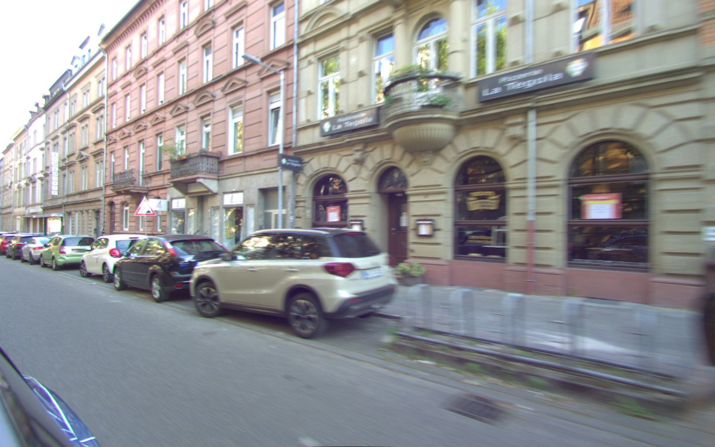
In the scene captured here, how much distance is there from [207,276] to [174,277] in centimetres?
189

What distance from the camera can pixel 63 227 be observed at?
1377 inches

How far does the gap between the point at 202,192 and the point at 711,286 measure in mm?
17699

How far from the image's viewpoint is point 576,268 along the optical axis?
792 centimetres

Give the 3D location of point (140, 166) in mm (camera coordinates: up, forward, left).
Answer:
(3519, 24089, 13671)

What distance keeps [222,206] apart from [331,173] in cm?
679

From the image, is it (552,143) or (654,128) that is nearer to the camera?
(654,128)

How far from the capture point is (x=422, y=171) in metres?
10.1

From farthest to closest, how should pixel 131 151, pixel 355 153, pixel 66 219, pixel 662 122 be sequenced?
pixel 66 219
pixel 131 151
pixel 355 153
pixel 662 122

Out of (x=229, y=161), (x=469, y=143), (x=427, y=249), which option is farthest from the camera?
(x=229, y=161)

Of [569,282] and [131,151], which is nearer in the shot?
[569,282]

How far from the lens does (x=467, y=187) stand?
966 cm

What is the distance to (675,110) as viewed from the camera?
674cm

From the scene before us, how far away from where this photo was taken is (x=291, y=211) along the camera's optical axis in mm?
13530

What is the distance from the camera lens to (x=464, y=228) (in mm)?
11079

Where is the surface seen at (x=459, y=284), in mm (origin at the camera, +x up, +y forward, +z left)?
(-1557, 9523, -2748)

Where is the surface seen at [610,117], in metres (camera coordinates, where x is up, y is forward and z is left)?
(2.03, 7.43, -5.17)

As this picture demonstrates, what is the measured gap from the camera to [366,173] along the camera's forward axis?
11.4 metres

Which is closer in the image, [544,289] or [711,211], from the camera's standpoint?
[711,211]

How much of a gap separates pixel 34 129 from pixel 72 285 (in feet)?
157

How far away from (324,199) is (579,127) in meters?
7.99

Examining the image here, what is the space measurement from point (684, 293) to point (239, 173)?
14.5 meters

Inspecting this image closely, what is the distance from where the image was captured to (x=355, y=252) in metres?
5.50
